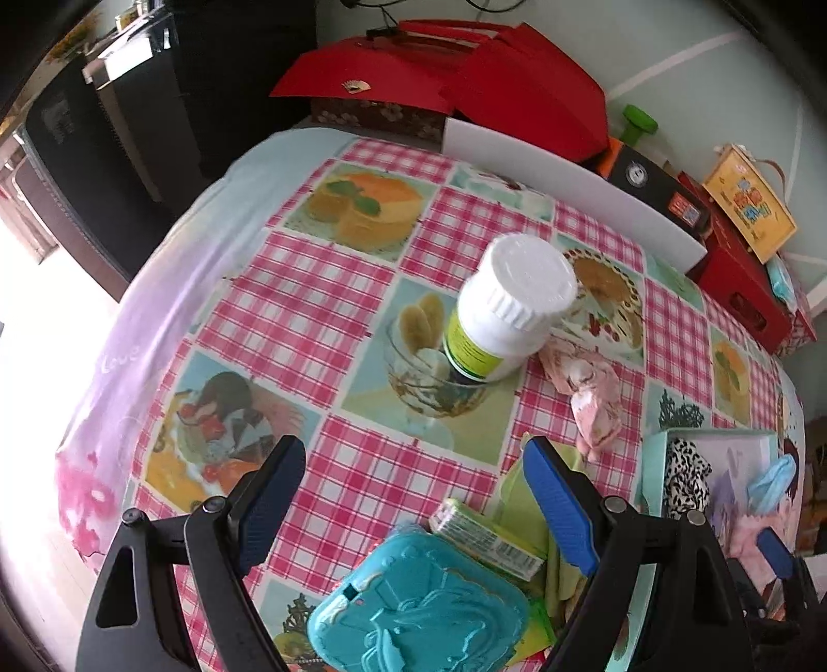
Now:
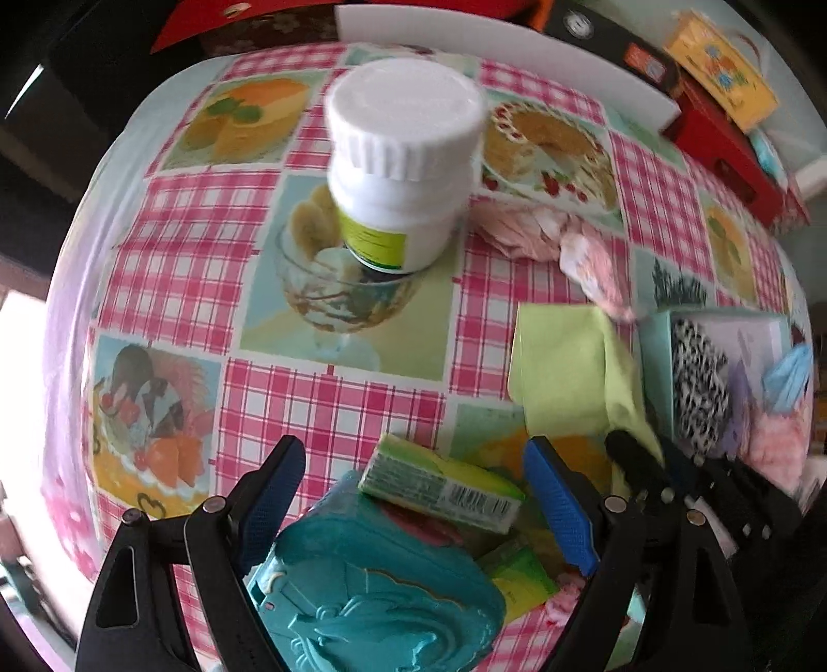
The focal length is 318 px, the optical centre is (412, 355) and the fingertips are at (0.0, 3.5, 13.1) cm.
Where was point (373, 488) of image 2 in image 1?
[446, 535]
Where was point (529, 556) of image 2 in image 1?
[540, 606]
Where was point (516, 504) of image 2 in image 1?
[539, 562]
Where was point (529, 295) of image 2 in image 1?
[566, 412]
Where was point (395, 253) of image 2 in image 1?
[488, 368]
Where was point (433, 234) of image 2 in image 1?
[518, 361]
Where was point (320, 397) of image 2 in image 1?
[403, 461]
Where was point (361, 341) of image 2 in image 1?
[442, 425]
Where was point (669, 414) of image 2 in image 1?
[658, 508]
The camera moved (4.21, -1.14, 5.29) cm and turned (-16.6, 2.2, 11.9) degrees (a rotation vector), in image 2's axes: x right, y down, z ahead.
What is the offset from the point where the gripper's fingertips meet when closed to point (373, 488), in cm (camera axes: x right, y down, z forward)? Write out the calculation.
In image 1: (446, 535)
Lens distortion: too large to triangulate
Depth ≈ 11.1 cm
Right of the camera ≈ -1.4 cm
Down from the camera ≈ 5.0 cm
Offset = (right, down, depth) - fingertips = (-1.4, 5.0, 11.1) - (0.0, 3.5, 13.1) = (-1.4, 1.5, -2.0) cm
If I closed now, would that point be between the fingertips? yes
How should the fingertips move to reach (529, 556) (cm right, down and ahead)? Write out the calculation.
In image 1: (540, 606)
Lens distortion: too large to triangulate
Depth ≈ 13.5 cm
Right of the camera ≈ 6.2 cm
Down from the camera ≈ 10.6 cm
Offset = (right, down, depth) - fingertips = (6.2, 10.6, 13.5) - (0.0, 3.5, 13.1) = (6.2, 7.1, 0.4) cm
If I closed now, would that point be between the fingertips? no
